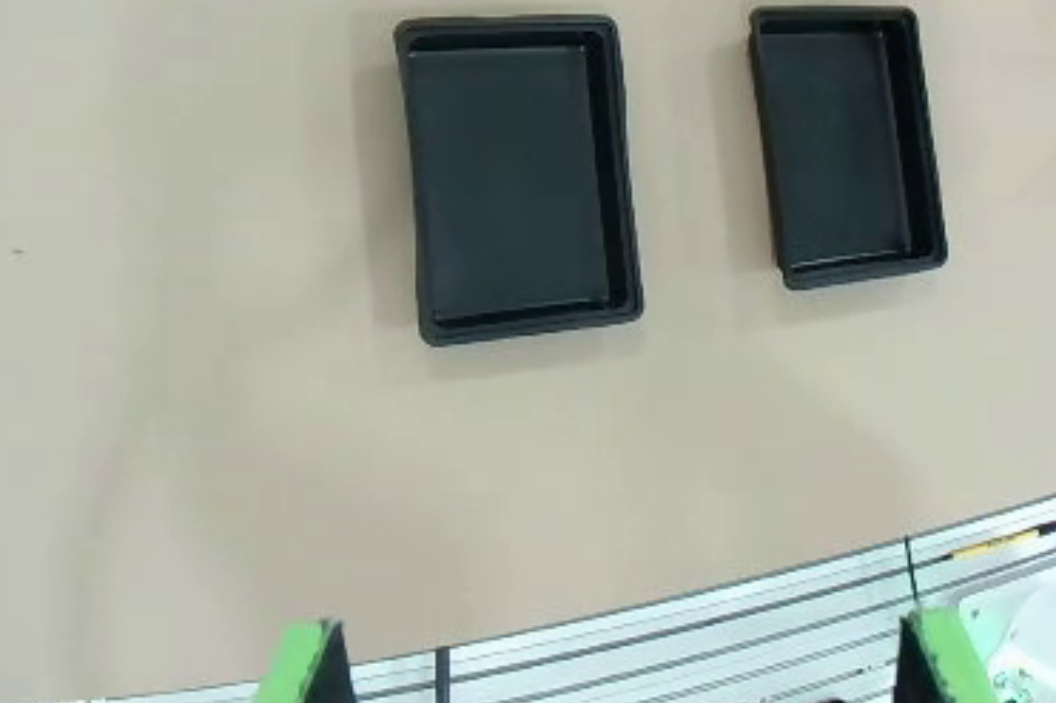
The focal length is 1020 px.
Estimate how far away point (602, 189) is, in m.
0.640
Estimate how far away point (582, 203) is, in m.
0.641
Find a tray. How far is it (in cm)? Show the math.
Pixel: (525, 226)
Endpoints: (413, 184), (626, 167)
Apparent size = √((626 - 413)² + (184 - 167)²) = 214 px
Real size ≈ 13.1 cm
Distance = focal length · real size / apparent size = 1020 · 13.1 / 214 = 62.4 cm
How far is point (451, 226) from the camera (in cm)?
61.3
